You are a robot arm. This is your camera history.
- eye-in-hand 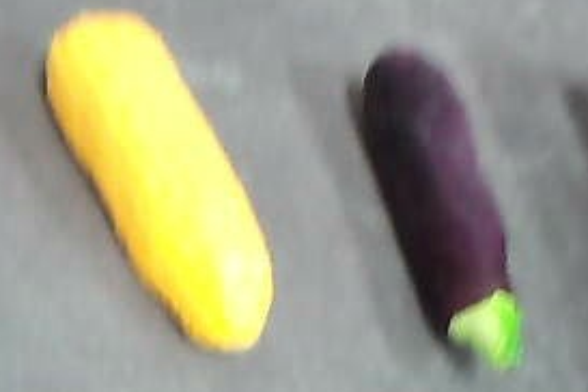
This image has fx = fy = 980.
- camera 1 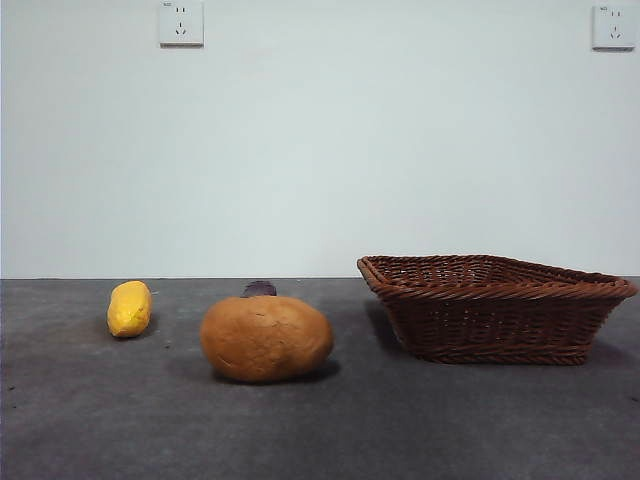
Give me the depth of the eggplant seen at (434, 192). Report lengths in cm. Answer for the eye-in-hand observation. 38.0 centimetres.
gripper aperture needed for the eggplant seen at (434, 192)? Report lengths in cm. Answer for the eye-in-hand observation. 4.2 centimetres.
